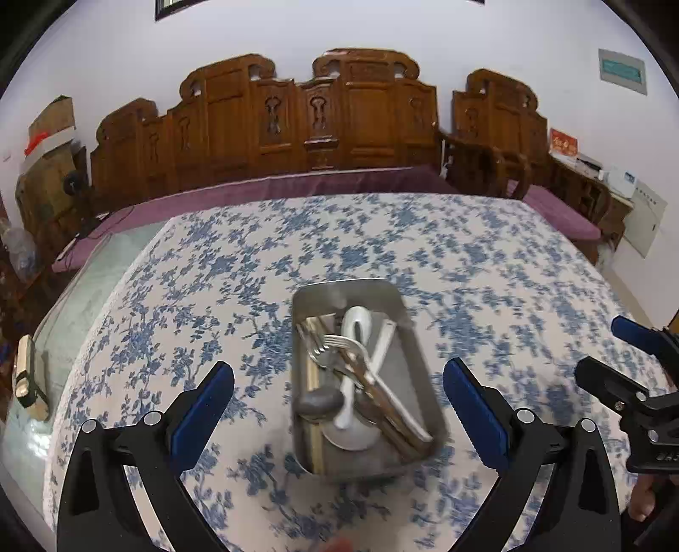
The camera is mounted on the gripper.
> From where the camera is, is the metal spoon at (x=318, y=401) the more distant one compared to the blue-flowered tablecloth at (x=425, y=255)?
No
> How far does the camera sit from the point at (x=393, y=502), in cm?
Roughly 16.9 cm from the viewpoint.
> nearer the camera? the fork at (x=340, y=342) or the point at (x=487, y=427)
The nearer one is the point at (x=487, y=427).
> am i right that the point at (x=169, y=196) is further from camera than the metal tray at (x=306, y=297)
Yes
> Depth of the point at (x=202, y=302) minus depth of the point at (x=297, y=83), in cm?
Roughly -59.9 cm.
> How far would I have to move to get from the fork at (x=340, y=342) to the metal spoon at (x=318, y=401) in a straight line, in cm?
I get 7.7 cm.
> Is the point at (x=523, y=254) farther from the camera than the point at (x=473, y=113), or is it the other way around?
It's the point at (x=473, y=113).
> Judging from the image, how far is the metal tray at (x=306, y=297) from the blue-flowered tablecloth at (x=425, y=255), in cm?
approx 23.6 cm
